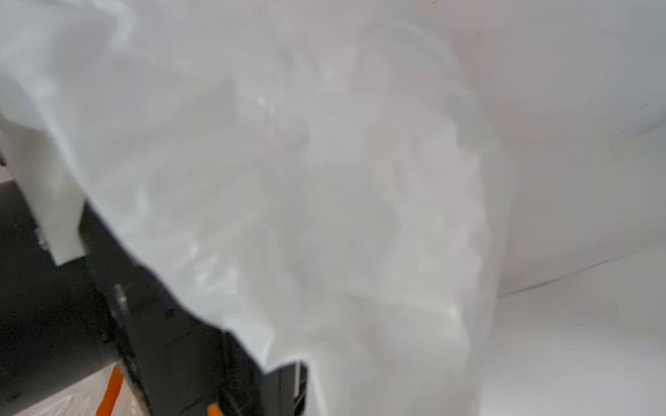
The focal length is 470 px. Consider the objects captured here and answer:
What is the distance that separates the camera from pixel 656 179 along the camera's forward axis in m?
0.206

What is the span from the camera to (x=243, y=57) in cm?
6.9

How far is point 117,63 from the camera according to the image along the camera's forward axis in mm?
65

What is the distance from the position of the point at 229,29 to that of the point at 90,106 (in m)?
0.021

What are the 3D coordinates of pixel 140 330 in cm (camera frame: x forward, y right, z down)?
(11.7, -4.6, 2.8)

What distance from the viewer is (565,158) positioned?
0.226m

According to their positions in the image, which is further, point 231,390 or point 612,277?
point 612,277

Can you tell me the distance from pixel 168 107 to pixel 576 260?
0.672 feet

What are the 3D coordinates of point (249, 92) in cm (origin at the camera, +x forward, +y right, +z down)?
(6.9, -1.2, -1.5)

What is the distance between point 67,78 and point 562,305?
0.697 feet

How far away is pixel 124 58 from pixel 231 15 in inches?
0.61

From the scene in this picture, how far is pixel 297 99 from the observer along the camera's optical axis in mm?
71

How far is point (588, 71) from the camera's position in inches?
9.12

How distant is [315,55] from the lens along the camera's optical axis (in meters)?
0.072

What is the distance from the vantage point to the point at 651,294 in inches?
7.70

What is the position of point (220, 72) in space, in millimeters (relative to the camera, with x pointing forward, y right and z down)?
(68, -15, -18)

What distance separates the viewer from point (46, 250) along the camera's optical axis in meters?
0.124
